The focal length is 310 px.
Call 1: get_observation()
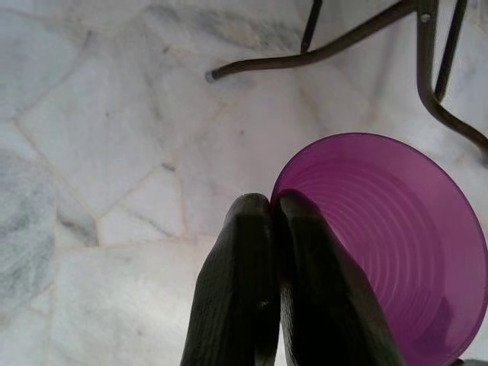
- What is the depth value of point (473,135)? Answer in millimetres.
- About 566 mm
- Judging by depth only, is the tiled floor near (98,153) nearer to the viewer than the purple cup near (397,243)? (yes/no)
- No
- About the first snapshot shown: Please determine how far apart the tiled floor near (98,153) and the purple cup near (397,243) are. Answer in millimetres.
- About 720 mm
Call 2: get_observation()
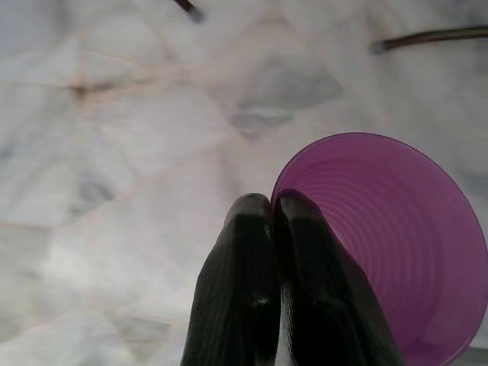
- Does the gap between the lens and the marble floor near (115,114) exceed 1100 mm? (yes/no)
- No
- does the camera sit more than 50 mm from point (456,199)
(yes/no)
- Yes
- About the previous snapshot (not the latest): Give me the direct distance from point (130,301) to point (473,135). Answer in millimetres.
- About 760 mm
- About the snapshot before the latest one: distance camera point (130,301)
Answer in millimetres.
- About 674 mm
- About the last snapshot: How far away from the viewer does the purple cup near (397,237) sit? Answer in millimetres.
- About 130 mm
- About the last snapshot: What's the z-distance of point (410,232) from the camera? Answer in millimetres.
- About 126 mm
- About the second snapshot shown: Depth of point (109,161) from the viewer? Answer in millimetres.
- About 757 mm
